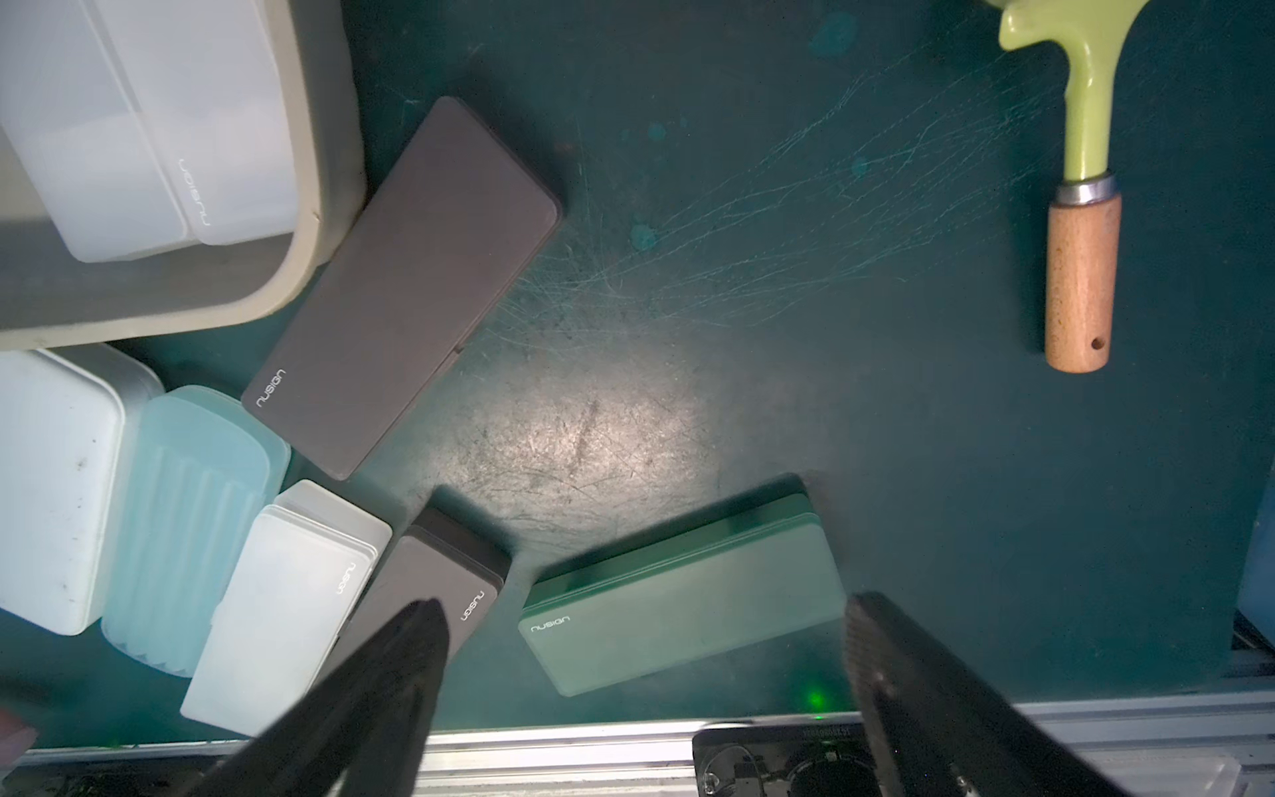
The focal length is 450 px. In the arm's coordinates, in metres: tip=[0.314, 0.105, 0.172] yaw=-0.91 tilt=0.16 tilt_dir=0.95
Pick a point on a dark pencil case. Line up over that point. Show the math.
Dark pencil case: at (408, 291)
Going straight down, the gripper lands at: (652, 383)
Error right in the picture ≈ -0.120 m
Error up in the picture ≈ 0.050 m
Picture right, in the arm's axes = (cos(yaw), sin(yaw)) = (cos(-0.91), sin(-0.91)) = (0.614, -0.790)
Picture up, in the arm's axes = (-sin(yaw), cos(yaw)) = (0.790, 0.614)
Move = error right × picture right + error up × picture up = -0.120 × (0.614, -0.790) + 0.050 × (0.790, 0.614) = (-0.034, 0.126) m
Target = tip + move = (0.314, 0.105) + (-0.034, 0.126) = (0.280, 0.231) m
Distance to move = √((-0.034)² + 0.126²) = 0.131 m
Lined up before the move (within 0.02 m)? 0.131 ≥ 0.02, so no
